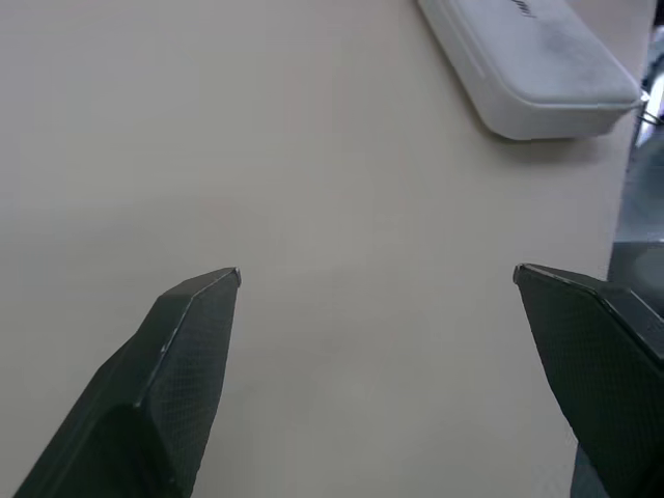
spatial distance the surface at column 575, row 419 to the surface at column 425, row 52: 0.228 m.
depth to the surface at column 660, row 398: 0.058 m.
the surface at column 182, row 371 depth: 0.065 m.
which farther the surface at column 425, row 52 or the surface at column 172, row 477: The surface at column 425, row 52.
